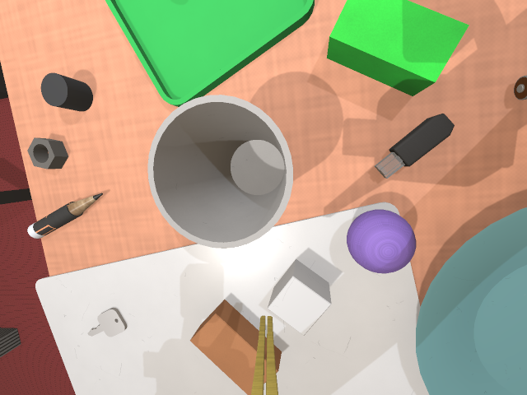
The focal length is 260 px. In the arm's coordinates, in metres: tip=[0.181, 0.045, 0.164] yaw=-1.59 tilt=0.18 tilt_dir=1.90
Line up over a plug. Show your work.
Plug: at (416, 144)
Spot straight below the gripper: (286, 250)
Gap right in the picture ≈ 0.084 m
Gap up in the picture ≈ 0.085 m
Picture right, in the arm's axes = (cos(yaw), sin(yaw)) = (cos(-1.59), sin(-1.59)) = (-0.019, -1.000)
Picture up, in the arm's axes = (-sin(yaw), cos(yaw)) = (1.000, -0.019)
Move = gap right × picture right + gap up × picture up = 0.084 × (-0.019, -1.000) + 0.085 × (1.000, -0.019) = (0.083, -0.086) m
Goal = tip + move = (0.181, 0.045) + (0.083, -0.086) = (0.264, -0.041) m
Length of the move = √(0.083² + (-0.086)²) = 0.120 m
Lined up before the move (within 0.02 m)? 0.120 ≥ 0.02, so no
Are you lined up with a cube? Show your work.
Cube: at (300, 297)
Spot straight below the gripper: (286, 250)
Gap right in the picture ≈ 0.012 m
Gap up in the picture ≈ -0.022 m
Picture right, in the arm's axes = (cos(yaw), sin(yaw)) = (cos(-1.59), sin(-1.59)) = (-0.019, -1.000)
Picture up, in the arm's axes = (-sin(yaw), cos(yaw)) = (1.000, -0.019)
Move = gap right × picture right + gap up × picture up = 0.012 × (-0.019, -1.000) + (-0.022) × (1.000, -0.019) = (-0.022, -0.012) m
Goal = tip + move = (0.181, 0.045) + (-0.022, -0.012) = (0.159, 0.033) m
Length of the move = √((-0.022)² + (-0.012)²) = 0.025 m
Lined up (within 0.02 m)? 0.025 ≥ 0.02, so no
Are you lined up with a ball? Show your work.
Ball: at (381, 241)
Spot straight below the gripper: (286, 250)
Gap right in the picture ≈ 0.061 m
Gap up in the picture ≈ 0.026 m
Picture right, in the arm's axes = (cos(yaw), sin(yaw)) = (cos(-1.59), sin(-1.59)) = (-0.019, -1.000)
Picture up, in the arm's axes = (-sin(yaw), cos(yaw)) = (1.000, -0.019)
Move = gap right × picture right + gap up × picture up = 0.061 × (-0.019, -1.000) + 0.026 × (1.000, -0.019) = (0.025, -0.061) m
Goal = tip + move = (0.181, 0.045) + (0.025, -0.061) = (0.206, -0.016) m
Length of the move = √(0.025² + (-0.061)²) = 0.066 m
Lined up (within 0.02 m)? 0.066 ≥ 0.02, so no
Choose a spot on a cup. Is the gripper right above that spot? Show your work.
Cup: at (220, 171)
Spot straight below the gripper: (286, 250)
Gap right in the picture ≈ -0.050 m
Gap up in the picture ≈ 0.063 m
Picture right, in the arm's axes = (cos(yaw), sin(yaw)) = (cos(-1.59), sin(-1.59)) = (-0.019, -1.000)
Picture up, in the arm's axes = (-sin(yaw), cos(yaw)) = (1.000, -0.019)
Move = gap right × picture right + gap up × picture up = -0.050 × (-0.019, -1.000) + 0.063 × (1.000, -0.019) = (0.064, 0.049) m
Goal = tip + move = (0.181, 0.045) + (0.064, 0.049) = (0.245, 0.094) m
Length of the move = √(0.064² + 0.049²) = 0.081 m
Lined up (within 0.02 m)? 0.081 ≥ 0.02, so no
